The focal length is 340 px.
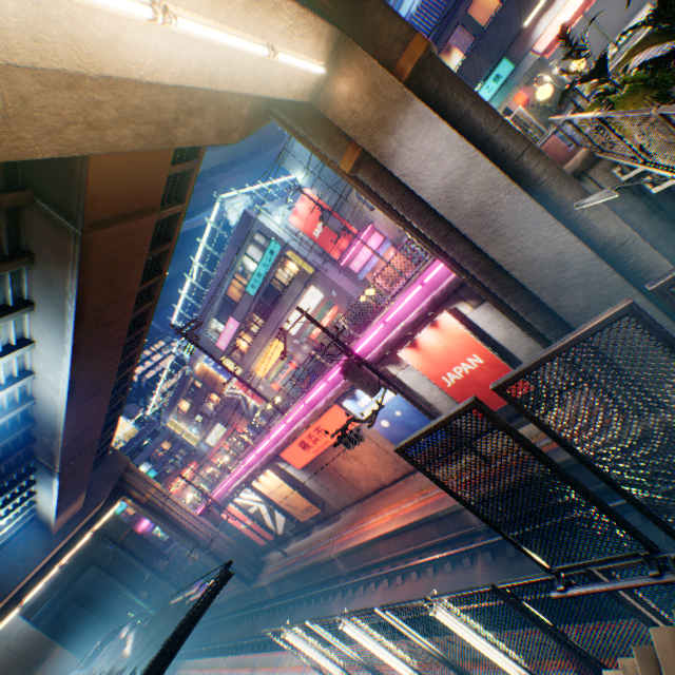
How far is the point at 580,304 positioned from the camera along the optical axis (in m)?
8.52

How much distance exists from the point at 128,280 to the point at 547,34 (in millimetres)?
20836

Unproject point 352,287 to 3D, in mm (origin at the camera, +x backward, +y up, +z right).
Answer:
(-27125, 4026, 1229)

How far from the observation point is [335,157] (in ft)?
29.9

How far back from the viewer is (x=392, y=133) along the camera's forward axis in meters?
8.05

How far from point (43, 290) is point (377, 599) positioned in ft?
58.5

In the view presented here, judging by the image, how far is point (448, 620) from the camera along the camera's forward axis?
5.13m

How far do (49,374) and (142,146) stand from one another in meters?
9.18

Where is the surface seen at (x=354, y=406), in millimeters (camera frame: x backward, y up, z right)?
(-15953, -3265, 823)

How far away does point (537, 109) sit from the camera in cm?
1764

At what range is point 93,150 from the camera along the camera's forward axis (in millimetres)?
5000

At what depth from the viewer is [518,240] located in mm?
8281

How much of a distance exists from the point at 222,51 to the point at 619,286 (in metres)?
9.43

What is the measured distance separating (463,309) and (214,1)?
1072cm

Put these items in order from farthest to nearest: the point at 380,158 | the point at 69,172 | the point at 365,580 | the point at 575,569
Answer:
1. the point at 365,580
2. the point at 380,158
3. the point at 69,172
4. the point at 575,569

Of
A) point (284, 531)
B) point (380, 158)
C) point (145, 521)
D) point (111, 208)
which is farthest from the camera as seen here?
point (145, 521)

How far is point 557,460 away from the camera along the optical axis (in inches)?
437

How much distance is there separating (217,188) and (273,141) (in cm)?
1074

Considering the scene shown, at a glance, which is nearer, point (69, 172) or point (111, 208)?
point (69, 172)

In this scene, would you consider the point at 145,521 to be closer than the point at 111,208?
No

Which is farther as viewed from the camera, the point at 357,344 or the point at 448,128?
the point at 357,344

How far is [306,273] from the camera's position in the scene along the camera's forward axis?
1012 inches

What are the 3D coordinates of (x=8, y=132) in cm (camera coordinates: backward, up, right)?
(-395, 240, -384)
